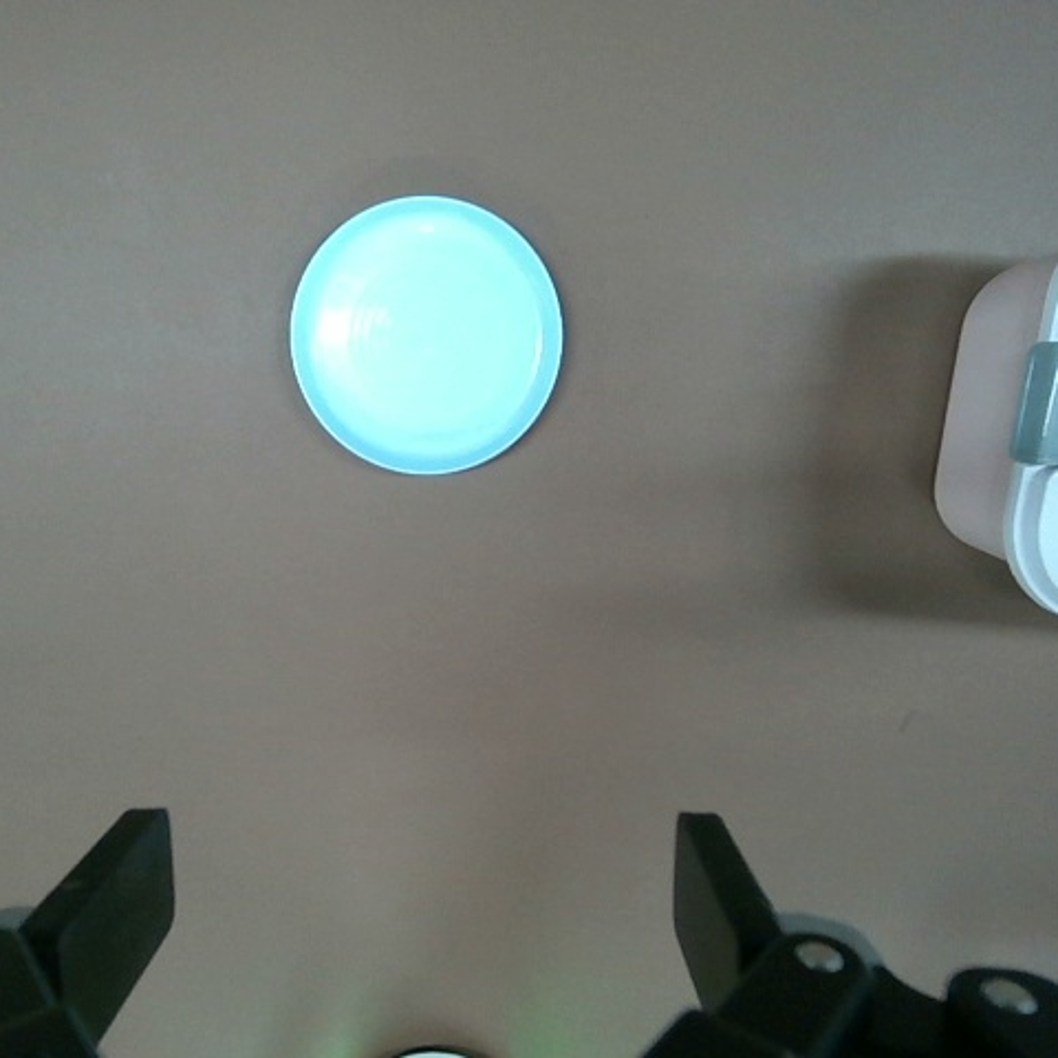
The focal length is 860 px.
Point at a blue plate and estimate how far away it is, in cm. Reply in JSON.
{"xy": [428, 318], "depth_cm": 59.0}
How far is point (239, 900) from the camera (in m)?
0.677
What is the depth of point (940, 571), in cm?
62.8
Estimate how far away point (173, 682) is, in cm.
64.5
